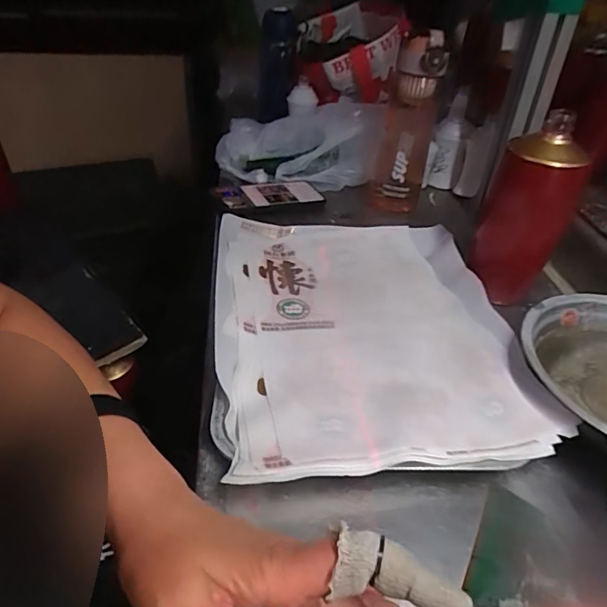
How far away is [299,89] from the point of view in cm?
75.3

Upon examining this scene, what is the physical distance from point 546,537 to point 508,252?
319 mm

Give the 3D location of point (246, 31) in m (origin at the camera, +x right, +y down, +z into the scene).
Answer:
(-0.119, -0.566, 0.992)

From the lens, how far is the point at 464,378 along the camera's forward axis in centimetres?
43.1

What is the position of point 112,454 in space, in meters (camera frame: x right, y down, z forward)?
(-0.107, 0.084, 0.265)

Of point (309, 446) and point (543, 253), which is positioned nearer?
point (309, 446)

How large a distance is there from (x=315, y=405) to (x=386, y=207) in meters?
0.389

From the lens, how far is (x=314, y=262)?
55.8 centimetres

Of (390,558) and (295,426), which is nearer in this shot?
(390,558)

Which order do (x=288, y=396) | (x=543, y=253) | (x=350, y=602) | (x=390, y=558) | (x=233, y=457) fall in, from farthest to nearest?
(x=543, y=253), (x=288, y=396), (x=233, y=457), (x=350, y=602), (x=390, y=558)

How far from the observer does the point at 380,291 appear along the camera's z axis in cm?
53.8

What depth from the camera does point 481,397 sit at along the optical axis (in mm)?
413

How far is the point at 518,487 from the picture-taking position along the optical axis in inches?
14.48

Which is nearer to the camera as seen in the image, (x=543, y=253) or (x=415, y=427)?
(x=415, y=427)

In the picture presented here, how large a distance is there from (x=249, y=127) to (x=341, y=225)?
30.3 centimetres

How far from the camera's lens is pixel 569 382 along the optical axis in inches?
17.61

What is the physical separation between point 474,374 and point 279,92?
0.578 m

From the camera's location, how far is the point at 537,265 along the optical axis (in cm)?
56.7

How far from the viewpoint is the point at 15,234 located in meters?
0.942

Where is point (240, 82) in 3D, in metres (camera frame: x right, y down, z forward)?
(-0.138, -0.482, 1.039)

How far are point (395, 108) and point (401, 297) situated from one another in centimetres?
32.0

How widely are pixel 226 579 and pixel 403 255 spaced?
0.453 meters

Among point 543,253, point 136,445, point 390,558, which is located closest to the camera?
point 390,558
